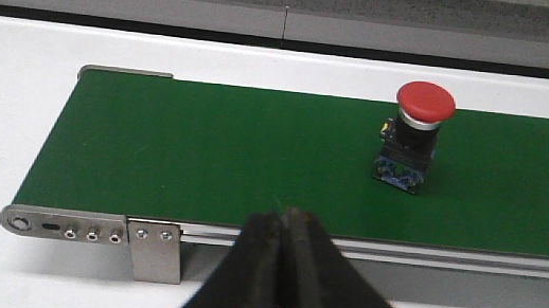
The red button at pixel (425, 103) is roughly 4 cm across.
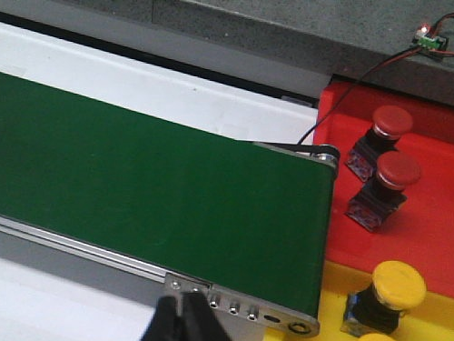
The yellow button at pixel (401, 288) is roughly 4 cm across.
